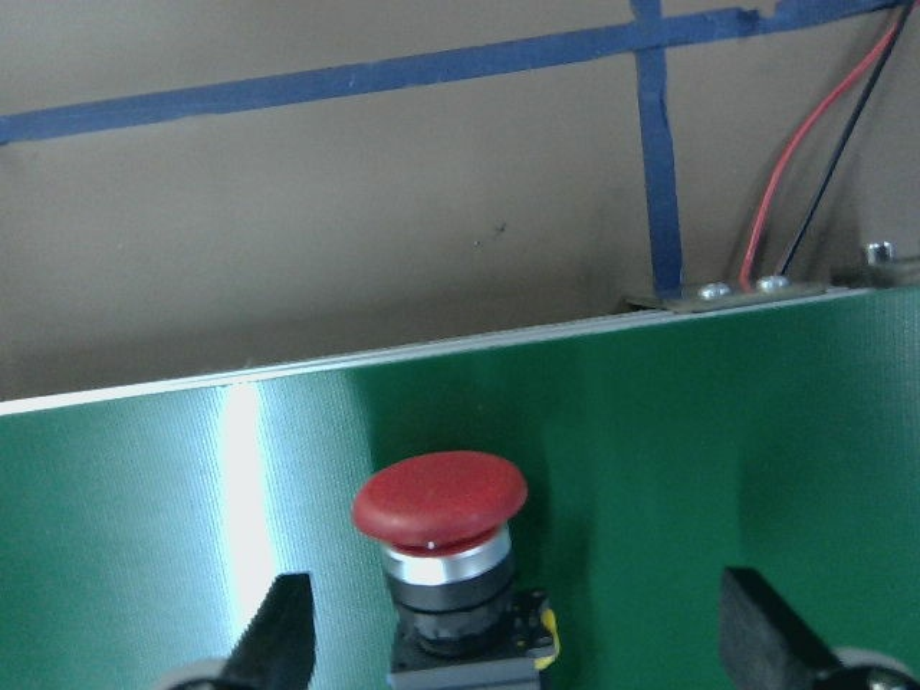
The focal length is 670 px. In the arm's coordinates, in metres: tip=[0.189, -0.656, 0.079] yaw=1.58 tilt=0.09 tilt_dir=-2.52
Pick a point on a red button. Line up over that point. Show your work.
Red button: pixel (436, 499)
Where the gripper would land: (512, 585)
Offset right in the picture: about -0.016 m
Offset up in the picture: about 0.026 m
Picture right, in the arm's axes = (cos(yaw), sin(yaw)) = (cos(1.58), sin(1.58)) = (-0.009, 1.000)
Picture up, in the arm's axes = (-sin(yaw), cos(yaw)) = (-1.000, -0.009)
Move = offset right * picture right + offset up * picture up = -0.016 * (-0.009, 1.000) + 0.026 * (-1.000, -0.009) = (-0.026, -0.016) m
Goal = tip + move = (0.189, -0.656) + (-0.026, -0.016) = (0.163, -0.672) m
Length of the move = sqrt((-0.026)^2 + (-0.016)^2) = 0.031 m
Lined up before moving (within 0.02 m)? 0.031 >= 0.02, so no
